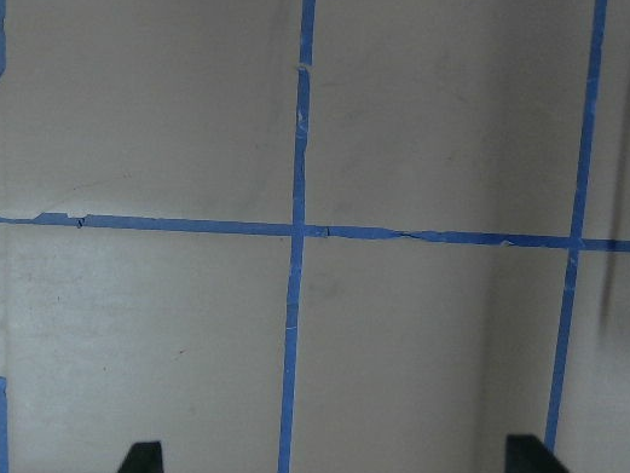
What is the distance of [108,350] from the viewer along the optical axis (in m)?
0.47

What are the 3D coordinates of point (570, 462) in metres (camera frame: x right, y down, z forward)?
(0.230, 0.204, 0.513)

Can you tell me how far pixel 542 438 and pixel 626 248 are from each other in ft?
0.60

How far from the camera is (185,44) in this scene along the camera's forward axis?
0.45m

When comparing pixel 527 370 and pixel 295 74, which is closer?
pixel 295 74

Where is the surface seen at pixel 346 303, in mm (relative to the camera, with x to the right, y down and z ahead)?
(27, 57, 482)

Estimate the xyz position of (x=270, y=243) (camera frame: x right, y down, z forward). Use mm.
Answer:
(-38, 6, 471)

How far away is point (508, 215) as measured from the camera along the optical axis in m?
0.48

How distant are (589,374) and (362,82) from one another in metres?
0.32

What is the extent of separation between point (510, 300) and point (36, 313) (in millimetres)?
404

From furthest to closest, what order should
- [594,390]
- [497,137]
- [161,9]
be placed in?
[594,390], [497,137], [161,9]

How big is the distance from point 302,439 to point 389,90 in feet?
1.01

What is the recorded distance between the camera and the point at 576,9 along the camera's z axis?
0.47 metres

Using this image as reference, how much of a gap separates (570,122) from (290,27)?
244 mm

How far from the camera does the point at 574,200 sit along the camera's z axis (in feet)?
1.60

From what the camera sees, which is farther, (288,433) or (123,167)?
(288,433)

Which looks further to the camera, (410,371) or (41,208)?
(410,371)

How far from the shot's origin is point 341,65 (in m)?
0.46

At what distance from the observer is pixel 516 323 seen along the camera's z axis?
0.49 metres

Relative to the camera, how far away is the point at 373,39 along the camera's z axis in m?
0.46

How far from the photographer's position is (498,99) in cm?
47.3

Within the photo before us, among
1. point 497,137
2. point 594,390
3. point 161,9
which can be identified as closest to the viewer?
point 161,9

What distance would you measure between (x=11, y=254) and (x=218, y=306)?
0.18 metres
